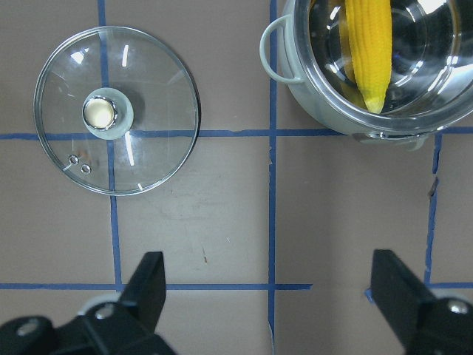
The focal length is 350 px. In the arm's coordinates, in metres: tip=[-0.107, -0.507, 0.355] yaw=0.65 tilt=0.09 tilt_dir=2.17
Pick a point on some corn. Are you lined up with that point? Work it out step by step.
Corn: at (368, 16)
Where the gripper would land: (254, 174)
Offset right in the image ≈ 0.127 m
Offset up in the image ≈ 0.189 m
Image right, in the arm's axes = (cos(yaw), sin(yaw)) = (cos(0.65), sin(0.65)) = (0.796, 0.605)
Image up, in the arm's axes = (-sin(yaw), cos(yaw)) = (-0.605, 0.796)
Move = offset right × image right + offset up × image up = 0.127 × (0.796, 0.605) + 0.189 × (-0.605, 0.796) = (-0.013, 0.227) m
New position = tip + move = (-0.107, -0.507) + (-0.013, 0.227) = (-0.120, -0.280) m
Length of the move = √((-0.013)² + 0.227²) = 0.227 m
Lined up (within 0.02 m)? 0.227 ≥ 0.02, so no
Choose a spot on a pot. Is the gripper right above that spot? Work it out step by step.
Pot: at (429, 92)
Where the gripper would land: (254, 174)
Offset right in the image ≈ 0.215 m
Offset up in the image ≈ 0.108 m
Image right, in the arm's axes = (cos(yaw), sin(yaw)) = (cos(0.65), sin(0.65)) = (0.796, 0.605)
Image up, in the arm's axes = (-sin(yaw), cos(yaw)) = (-0.605, 0.796)
Move = offset right × image right + offset up × image up = 0.215 × (0.796, 0.605) + 0.108 × (-0.605, 0.796) = (0.106, 0.216) m
New position = tip + move = (-0.107, -0.507) + (0.106, 0.216) = (-0.001, -0.291) m
Length of the move = √(0.106² + 0.216²) = 0.241 m
Lined up (within 0.02 m)? 0.241 ≥ 0.02, so no
